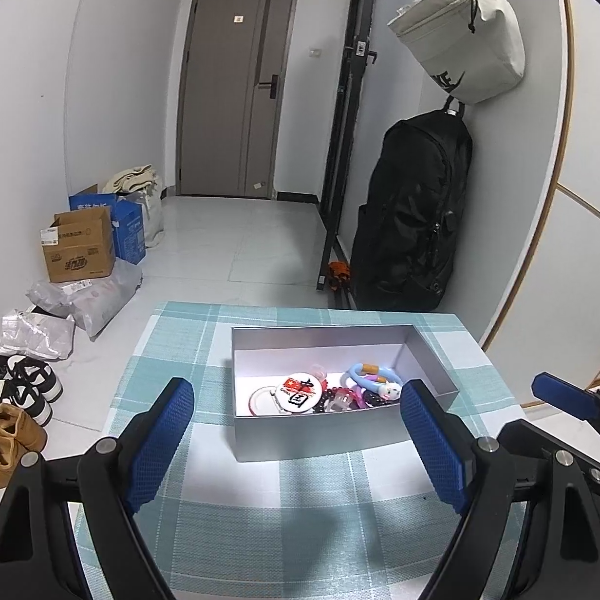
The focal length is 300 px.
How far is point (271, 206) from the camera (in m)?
2.24
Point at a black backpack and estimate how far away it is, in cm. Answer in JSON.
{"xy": [411, 215], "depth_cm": 48.1}
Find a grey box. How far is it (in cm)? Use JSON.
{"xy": [262, 353], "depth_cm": 26.8}
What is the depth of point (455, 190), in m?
0.45
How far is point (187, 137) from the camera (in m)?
2.05
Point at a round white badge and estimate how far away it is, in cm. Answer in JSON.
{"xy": [300, 392], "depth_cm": 26.1}
